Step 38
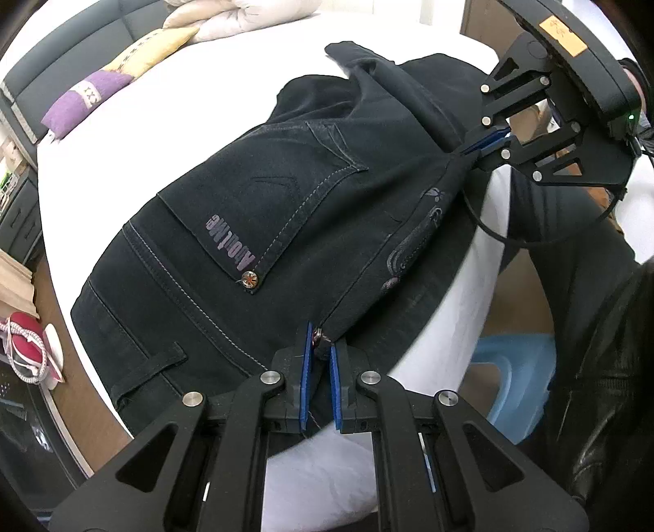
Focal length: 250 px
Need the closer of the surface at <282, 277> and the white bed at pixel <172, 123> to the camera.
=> surface at <282, 277>
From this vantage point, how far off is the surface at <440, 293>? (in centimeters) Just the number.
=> 17.4
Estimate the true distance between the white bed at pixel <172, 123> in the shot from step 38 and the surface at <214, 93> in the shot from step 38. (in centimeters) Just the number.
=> 11.5
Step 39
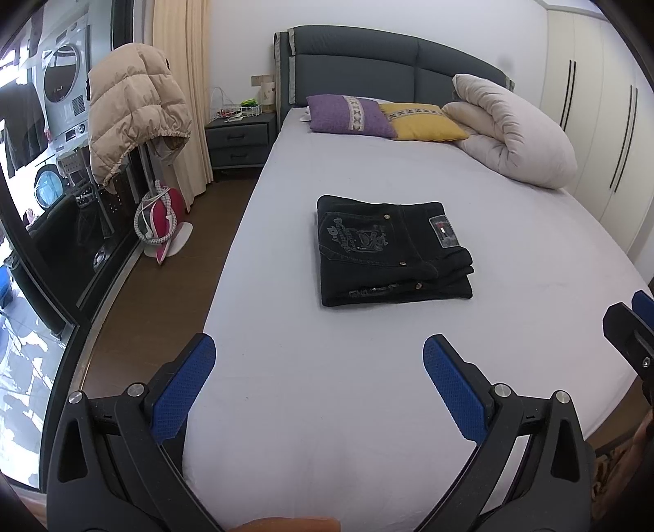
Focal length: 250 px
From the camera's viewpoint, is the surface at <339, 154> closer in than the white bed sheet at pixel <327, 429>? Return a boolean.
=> false
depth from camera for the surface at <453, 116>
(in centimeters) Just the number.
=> 109.2
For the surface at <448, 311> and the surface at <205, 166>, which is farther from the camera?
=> surface at <205, 166>
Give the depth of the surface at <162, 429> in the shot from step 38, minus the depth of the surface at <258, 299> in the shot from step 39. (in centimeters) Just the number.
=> -23.3
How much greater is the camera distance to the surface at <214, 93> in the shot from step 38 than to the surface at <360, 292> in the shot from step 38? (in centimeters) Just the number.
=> 25.6
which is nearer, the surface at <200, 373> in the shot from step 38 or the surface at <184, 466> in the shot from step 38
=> surface at <184, 466> in the shot from step 38
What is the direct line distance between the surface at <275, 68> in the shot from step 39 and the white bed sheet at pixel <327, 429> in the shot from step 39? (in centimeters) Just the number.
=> 216.7
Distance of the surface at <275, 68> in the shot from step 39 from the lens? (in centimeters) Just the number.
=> 149.5
